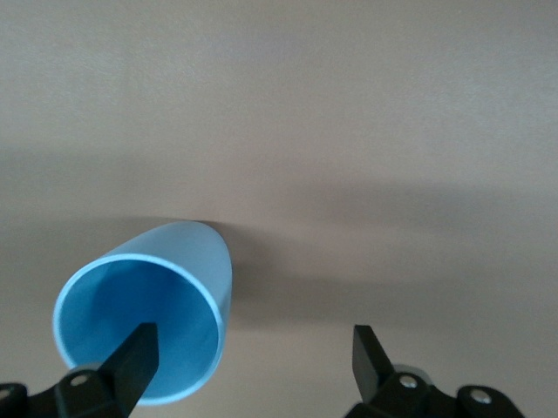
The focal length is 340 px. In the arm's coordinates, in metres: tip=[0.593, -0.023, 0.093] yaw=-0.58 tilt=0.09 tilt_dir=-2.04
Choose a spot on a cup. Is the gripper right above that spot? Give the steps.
Cup: at (167, 278)
Spot straight below the gripper: (264, 263)
Gap right in the image ≈ -0.072 m
Gap up in the image ≈ -0.008 m
Image right, in the arm's axes = (cos(yaw), sin(yaw)) = (cos(-0.58), sin(-0.58)) = (0.836, -0.548)
Image up, in the arm's axes = (-sin(yaw), cos(yaw)) = (0.548, 0.836)
Move = gap right * image right + gap up * image up = -0.072 * (0.836, -0.548) + (-0.008) * (0.548, 0.836) = (-0.065, 0.033) m
Goal = tip + move = (0.593, -0.023) + (-0.065, 0.033) = (0.528, 0.010) m
Length of the move = sqrt((-0.065)^2 + 0.033^2) = 0.073 m
Lined up (within 0.02 m)? 0.073 >= 0.02, so no
